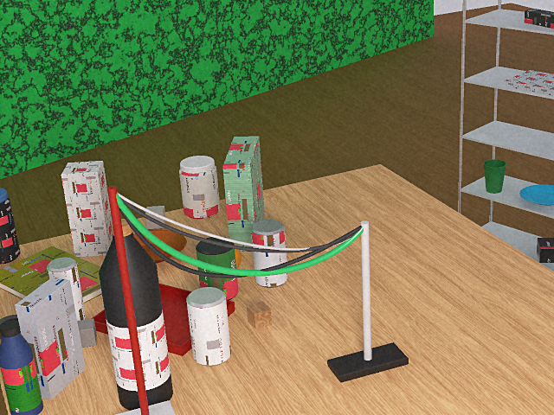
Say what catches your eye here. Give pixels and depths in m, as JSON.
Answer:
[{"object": "box", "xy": [243, 188], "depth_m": 1.842}, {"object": "block", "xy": [259, 315], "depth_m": 1.605}]

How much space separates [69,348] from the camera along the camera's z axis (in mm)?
1481

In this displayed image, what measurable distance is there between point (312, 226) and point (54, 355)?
73.7 cm

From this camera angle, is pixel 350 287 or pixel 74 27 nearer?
pixel 350 287

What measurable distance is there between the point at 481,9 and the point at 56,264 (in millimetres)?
6282

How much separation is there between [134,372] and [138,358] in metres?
0.068

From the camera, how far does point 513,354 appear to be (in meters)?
1.490

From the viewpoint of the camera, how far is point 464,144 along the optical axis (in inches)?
174.48

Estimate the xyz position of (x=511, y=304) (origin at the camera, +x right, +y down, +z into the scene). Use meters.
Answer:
(0.432, 0.180, 1.638)

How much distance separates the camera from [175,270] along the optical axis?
184.5 centimetres

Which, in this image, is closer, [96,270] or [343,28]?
[96,270]

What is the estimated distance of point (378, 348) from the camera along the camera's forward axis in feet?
4.937

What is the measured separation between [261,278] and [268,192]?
483 millimetres

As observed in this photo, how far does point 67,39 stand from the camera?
4446 mm

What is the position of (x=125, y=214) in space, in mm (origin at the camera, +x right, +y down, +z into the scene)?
(-211, 10, 1231)

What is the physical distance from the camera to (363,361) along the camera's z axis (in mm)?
1472

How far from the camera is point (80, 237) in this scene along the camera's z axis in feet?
6.260

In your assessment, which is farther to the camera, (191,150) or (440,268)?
(191,150)
